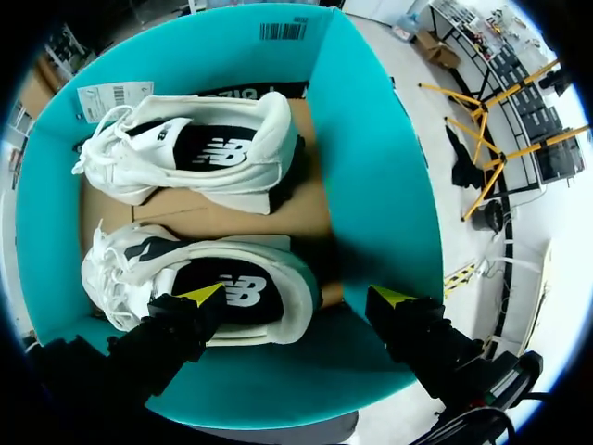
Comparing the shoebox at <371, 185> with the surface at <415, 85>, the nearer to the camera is the shoebox at <371, 185>.
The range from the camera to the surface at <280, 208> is 21.6 centimetres.
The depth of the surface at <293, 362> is 11.9 centimetres.
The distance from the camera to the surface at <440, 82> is 135.0 centimetres.
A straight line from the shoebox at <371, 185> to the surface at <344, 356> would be 12.7 centimetres long.
